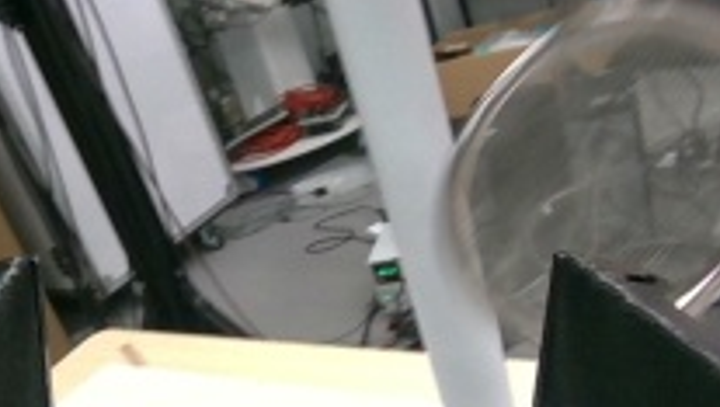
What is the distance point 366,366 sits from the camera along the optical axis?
0.563m

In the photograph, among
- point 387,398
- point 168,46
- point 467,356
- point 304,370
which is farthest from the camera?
point 168,46

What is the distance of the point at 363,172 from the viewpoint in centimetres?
269.0

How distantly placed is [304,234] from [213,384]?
1767mm

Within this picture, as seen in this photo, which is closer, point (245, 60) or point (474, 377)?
point (474, 377)

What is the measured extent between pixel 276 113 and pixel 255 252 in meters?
0.775

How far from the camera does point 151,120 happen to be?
2.437 m

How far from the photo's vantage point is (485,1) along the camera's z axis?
3040 mm

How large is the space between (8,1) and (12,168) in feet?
2.708

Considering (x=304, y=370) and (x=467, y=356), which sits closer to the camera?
(x=467, y=356)

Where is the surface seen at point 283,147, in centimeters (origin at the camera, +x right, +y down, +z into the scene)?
(-28.5, -20.1, 278.5)

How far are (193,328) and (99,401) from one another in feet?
2.940

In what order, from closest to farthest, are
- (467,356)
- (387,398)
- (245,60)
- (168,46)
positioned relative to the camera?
(467,356) < (387,398) < (168,46) < (245,60)

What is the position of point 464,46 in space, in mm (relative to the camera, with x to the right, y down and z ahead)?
(330, -515, 2690)

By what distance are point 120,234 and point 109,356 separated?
782 millimetres

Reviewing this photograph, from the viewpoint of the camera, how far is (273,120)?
2919 mm

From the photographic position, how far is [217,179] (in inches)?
104.32

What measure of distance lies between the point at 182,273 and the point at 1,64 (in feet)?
1.786

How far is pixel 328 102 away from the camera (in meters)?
2.861

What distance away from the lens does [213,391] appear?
1.927 feet

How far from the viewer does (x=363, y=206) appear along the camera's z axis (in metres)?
2.427

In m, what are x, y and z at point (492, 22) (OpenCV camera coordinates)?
(0.468, -0.663, 3.017)
